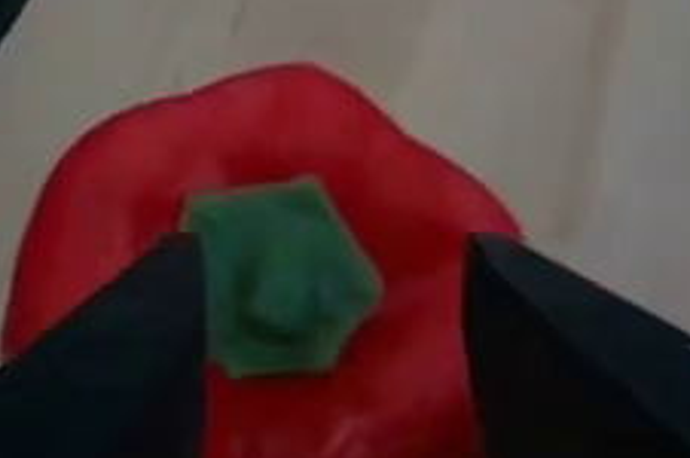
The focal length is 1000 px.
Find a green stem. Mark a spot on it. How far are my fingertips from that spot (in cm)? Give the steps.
Where the fingertips would meet: at (348, 274), depth ~ 10.9 cm
Green stem: at (282, 276), depth ~ 12.3 cm
Forward = object depth - fingertip depth = 12.3 - 10.9 = 1.4 cm
Right of the fingertips ~ -0.7 cm
Down from the fingertips ~ 0.3 cm
Total distance = sqrt(forward**2 + right**2 + down**2) = sqrt(1.4**2 + (-0.7)**2 + 0.3**2) = 1.6 cm
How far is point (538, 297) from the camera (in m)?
0.088
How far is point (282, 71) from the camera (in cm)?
14.6
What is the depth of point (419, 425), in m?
0.124
